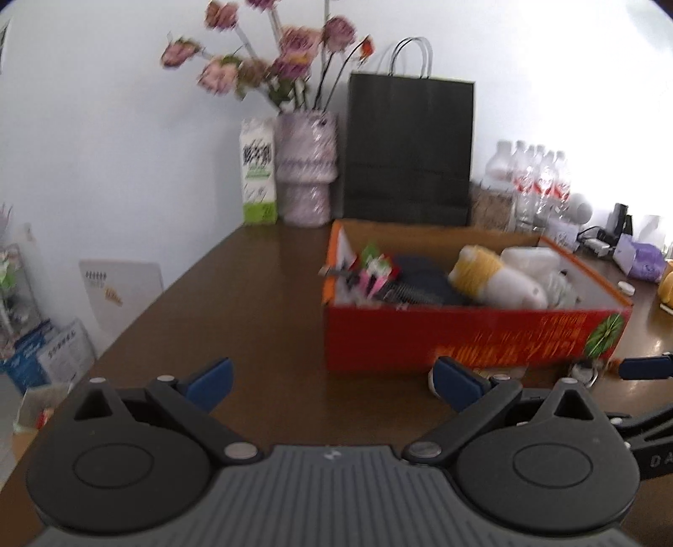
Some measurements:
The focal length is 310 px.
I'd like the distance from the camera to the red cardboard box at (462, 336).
23.4 cm.
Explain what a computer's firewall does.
A firewall monitors network traffic and blocks connections that its rules don't allow.
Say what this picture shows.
It shows a dark brown table with an open red box of assorted items, a vase of flowers, a black paper bag and some bottles, seen from above a black gripper.
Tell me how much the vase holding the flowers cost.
I can't tell what the vase cost from a photo.
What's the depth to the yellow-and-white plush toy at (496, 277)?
30.9 cm.
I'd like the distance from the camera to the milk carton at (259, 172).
63.2 cm.
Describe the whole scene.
A dark brown table stands against a pale wall, with an open red box holding plush toys and other items on it. Behind the box are a vase of pink flowers, a carton, a black paper bag and some clear bottles with red labels. Black gripper parts with blue tips fill the bottom of the view, and more items sit off to the left of the table.
